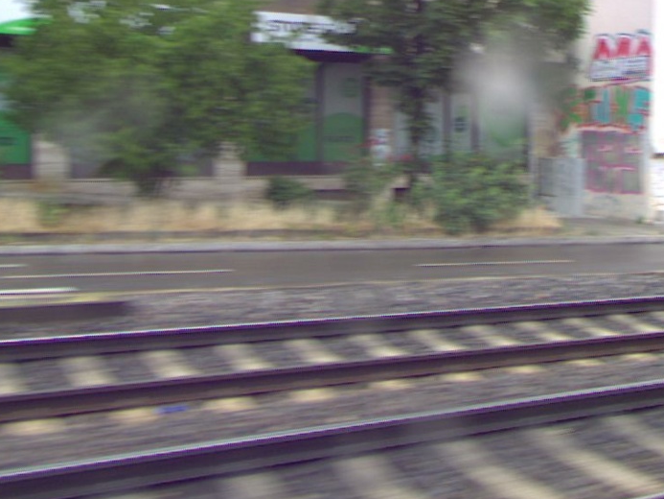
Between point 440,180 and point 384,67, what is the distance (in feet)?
8.66

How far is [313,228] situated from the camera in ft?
54.4

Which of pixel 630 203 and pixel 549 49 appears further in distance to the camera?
pixel 549 49

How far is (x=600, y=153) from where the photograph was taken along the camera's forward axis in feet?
78.1

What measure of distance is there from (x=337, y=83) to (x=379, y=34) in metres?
1.70

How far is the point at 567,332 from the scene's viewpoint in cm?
804

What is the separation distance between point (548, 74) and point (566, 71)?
78 centimetres

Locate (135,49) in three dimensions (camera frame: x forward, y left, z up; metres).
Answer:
(14.74, 3.09, 3.04)

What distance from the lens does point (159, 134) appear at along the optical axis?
1536 centimetres

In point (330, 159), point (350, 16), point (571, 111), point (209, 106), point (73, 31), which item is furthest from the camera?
point (571, 111)

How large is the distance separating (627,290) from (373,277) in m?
2.95

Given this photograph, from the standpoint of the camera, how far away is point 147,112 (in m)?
15.1

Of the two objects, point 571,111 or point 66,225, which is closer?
point 66,225

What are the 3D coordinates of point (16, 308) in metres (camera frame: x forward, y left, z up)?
(7.37, 2.43, -0.43)

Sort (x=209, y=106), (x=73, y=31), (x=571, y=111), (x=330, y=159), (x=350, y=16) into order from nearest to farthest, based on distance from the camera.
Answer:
(x=73, y=31) → (x=209, y=106) → (x=350, y=16) → (x=330, y=159) → (x=571, y=111)

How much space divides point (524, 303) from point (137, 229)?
24.5 ft

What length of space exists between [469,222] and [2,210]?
27.9 ft

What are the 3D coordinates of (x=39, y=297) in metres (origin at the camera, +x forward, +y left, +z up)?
(8.20, 2.51, -0.38)

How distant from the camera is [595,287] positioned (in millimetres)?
10365

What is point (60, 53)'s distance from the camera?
14.5 m

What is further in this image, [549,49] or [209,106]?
[549,49]

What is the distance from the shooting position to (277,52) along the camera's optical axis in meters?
15.7

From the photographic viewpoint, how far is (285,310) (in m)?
8.45
